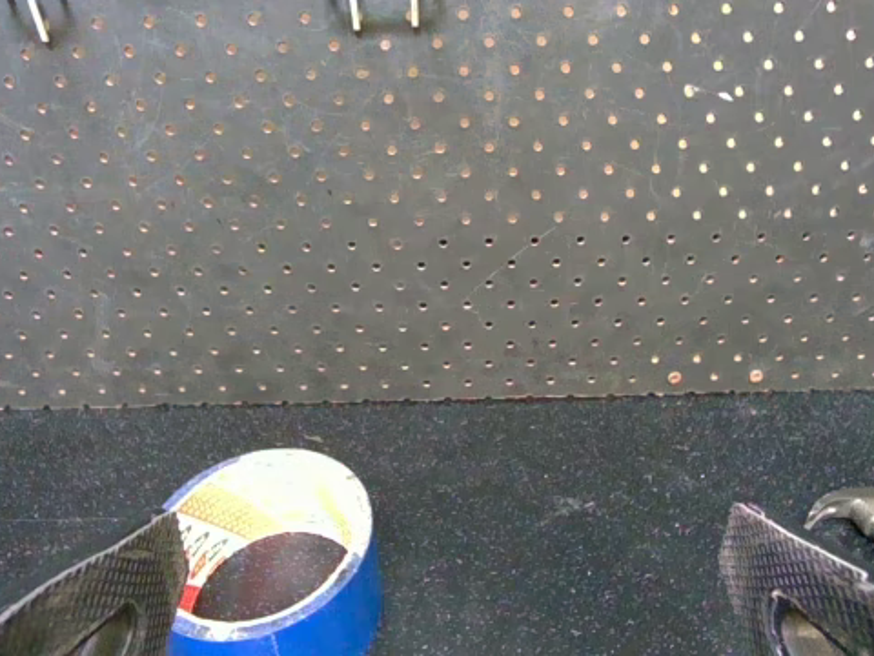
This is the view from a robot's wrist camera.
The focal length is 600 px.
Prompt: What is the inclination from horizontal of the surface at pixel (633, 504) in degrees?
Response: 0°

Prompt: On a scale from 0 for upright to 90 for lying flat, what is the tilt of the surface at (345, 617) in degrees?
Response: 1°

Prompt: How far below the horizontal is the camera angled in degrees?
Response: 30°

